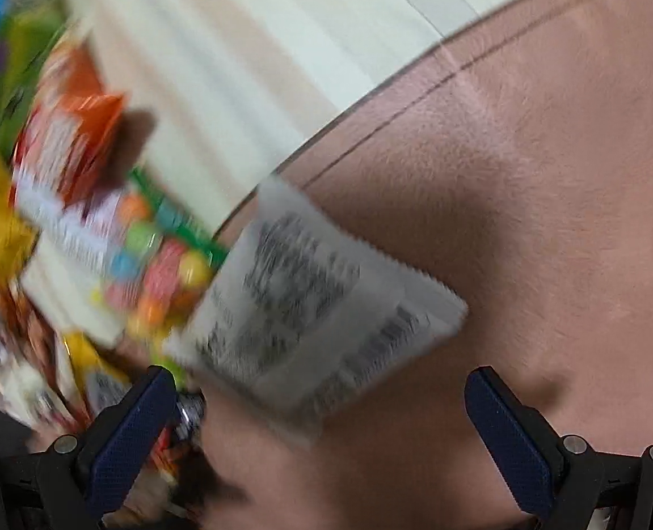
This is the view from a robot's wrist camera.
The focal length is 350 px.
[INFO] dist the surface at (266, 223) to the surface at (488, 134): 0.093 m
[INFO] closer one (the surface at (342, 461), the surface at (488, 134)): the surface at (488, 134)
[INFO] estimated 3D distance, the surface at (301, 3) to the surface at (342, 461): 0.222 m
[INFO] est. distance the surface at (415, 338) to the surface at (175, 68): 0.158 m
[INFO] distance from camera to the surface at (266, 223): 0.135 m
